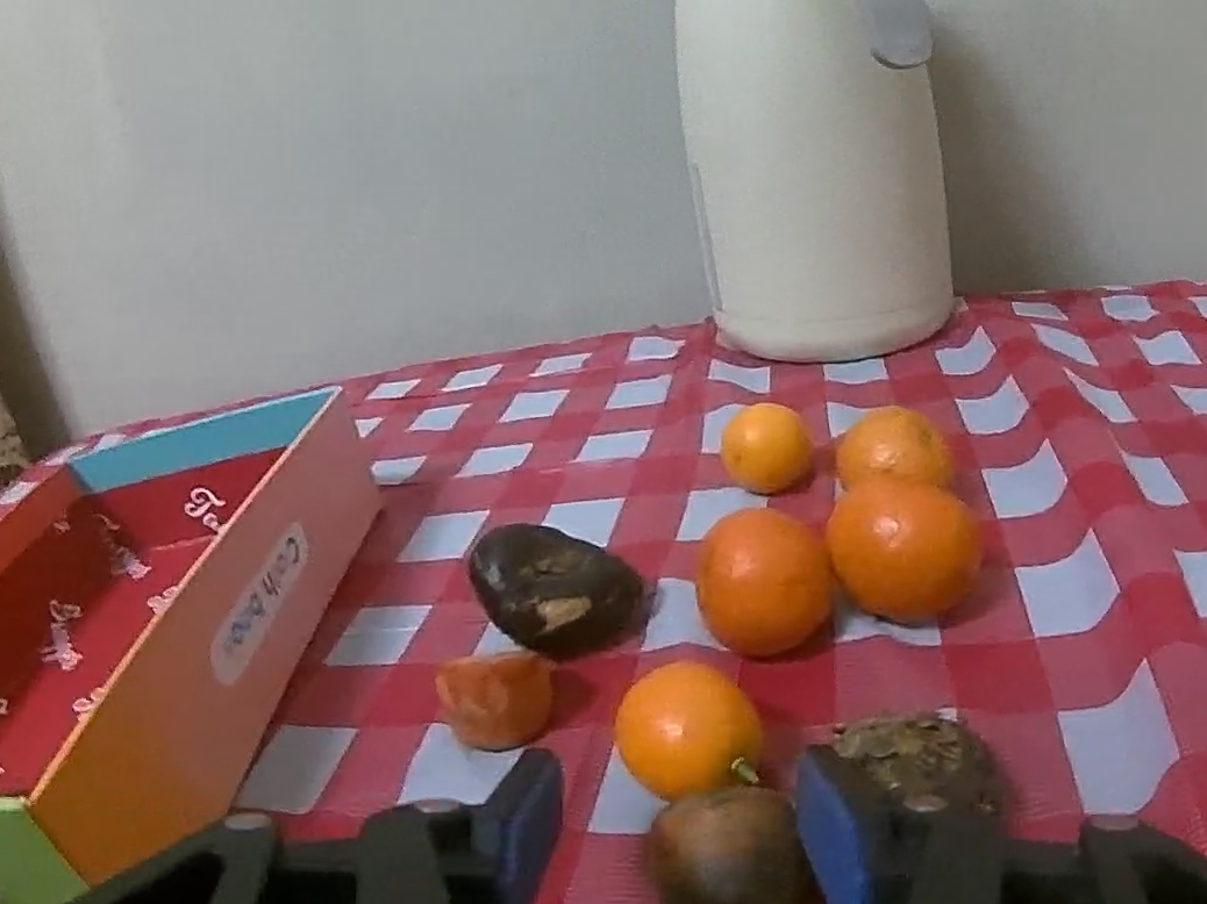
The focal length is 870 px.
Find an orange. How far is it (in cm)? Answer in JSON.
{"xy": [687, 731], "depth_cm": 18.3}
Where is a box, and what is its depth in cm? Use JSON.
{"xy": [152, 661], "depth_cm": 19.0}
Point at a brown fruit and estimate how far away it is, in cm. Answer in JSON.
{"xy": [729, 876], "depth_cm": 15.1}
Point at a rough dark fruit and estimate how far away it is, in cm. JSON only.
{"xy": [915, 754], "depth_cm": 16.3}
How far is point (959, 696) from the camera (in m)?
0.208
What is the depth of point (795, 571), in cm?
22.0
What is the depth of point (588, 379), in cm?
45.2
